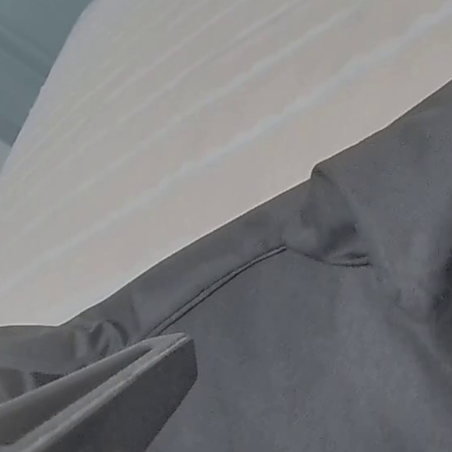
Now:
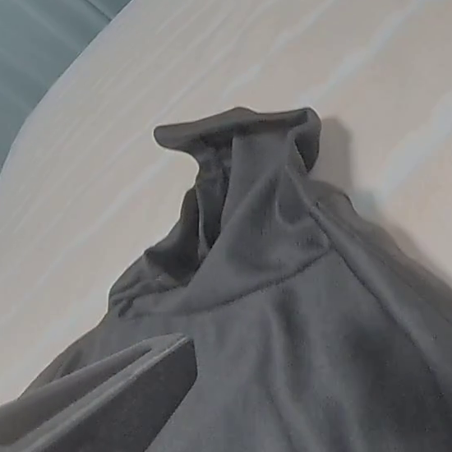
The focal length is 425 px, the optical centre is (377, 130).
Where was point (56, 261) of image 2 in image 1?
[181, 116]
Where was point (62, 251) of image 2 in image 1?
[187, 108]
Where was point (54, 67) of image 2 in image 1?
out of view
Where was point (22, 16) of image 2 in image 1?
out of view
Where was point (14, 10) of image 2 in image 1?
out of view
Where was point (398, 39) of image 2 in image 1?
out of view
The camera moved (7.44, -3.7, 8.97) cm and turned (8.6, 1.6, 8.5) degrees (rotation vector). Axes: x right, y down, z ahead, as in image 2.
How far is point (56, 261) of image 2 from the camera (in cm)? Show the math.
Same point in image 1: (181, 116)
Lens distortion: too large to triangulate
Depth by eye ≈ 30.6 cm
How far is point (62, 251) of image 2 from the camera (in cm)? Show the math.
Same point in image 1: (187, 108)
Lens distortion: too large to triangulate
Depth by eye ≈ 31.0 cm
